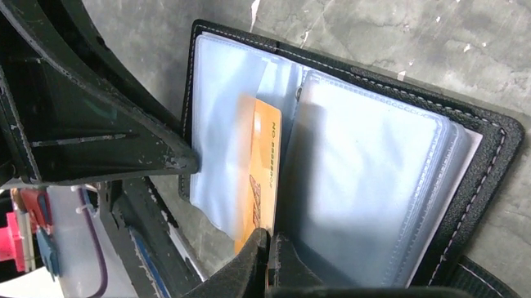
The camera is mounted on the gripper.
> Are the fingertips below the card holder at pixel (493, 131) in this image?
yes
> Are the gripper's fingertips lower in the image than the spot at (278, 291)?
no
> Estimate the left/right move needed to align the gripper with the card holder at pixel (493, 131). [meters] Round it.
right 0.06 meters
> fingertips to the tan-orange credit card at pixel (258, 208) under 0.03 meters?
yes
